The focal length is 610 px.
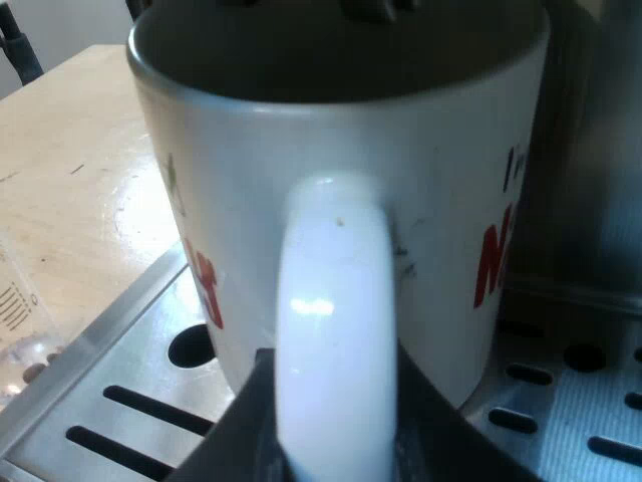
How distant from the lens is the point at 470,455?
7.2 cm

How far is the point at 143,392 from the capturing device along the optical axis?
7.33 inches

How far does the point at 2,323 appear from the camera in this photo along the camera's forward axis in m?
0.25

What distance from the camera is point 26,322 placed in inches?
10.28

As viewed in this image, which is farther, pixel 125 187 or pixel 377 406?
pixel 125 187

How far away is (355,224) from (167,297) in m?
0.14

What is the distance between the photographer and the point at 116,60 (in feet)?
1.95

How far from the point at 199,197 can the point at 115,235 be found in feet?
0.86

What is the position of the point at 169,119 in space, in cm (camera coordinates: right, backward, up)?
(-2.9, -11.1, 2.4)

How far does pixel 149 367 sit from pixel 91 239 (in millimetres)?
191

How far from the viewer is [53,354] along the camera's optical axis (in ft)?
0.91

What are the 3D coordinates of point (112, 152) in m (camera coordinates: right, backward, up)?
(-0.157, -0.445, 0.072)

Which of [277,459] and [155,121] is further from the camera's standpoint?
[155,121]

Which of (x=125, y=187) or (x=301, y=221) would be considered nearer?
(x=301, y=221)

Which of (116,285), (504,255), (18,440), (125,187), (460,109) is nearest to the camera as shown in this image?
(460,109)

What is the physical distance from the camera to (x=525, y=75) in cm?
11.2

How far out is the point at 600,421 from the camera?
0.511ft

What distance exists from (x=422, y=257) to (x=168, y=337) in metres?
0.11

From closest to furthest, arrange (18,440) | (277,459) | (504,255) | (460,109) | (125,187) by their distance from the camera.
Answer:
(277,459), (460,109), (504,255), (18,440), (125,187)

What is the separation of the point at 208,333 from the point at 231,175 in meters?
0.10

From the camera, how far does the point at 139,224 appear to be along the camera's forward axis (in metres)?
0.36

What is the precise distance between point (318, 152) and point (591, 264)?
11.3 centimetres

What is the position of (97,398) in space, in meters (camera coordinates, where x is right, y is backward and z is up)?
(-0.071, -0.188, -0.044)
